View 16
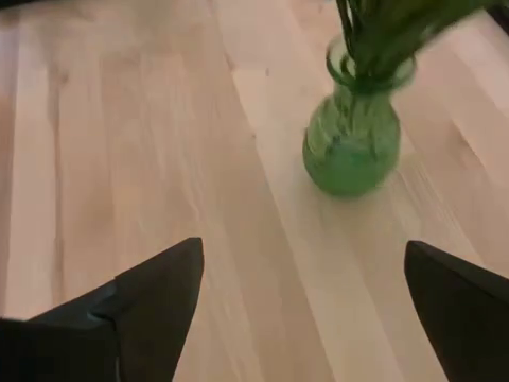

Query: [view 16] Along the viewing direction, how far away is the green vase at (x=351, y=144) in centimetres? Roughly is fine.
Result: 23
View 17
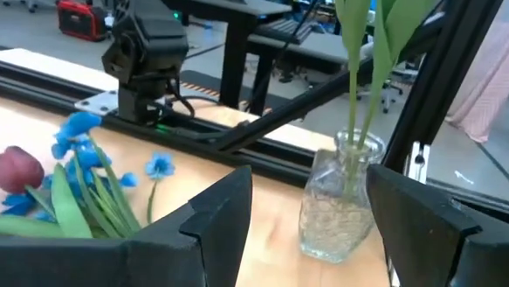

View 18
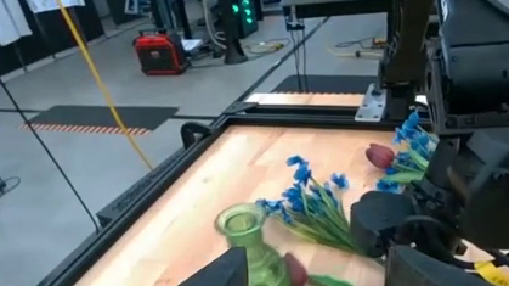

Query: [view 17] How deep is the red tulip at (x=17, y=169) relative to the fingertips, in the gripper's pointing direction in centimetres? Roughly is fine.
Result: 13
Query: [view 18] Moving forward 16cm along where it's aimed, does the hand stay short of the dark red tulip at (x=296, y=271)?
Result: Yes.
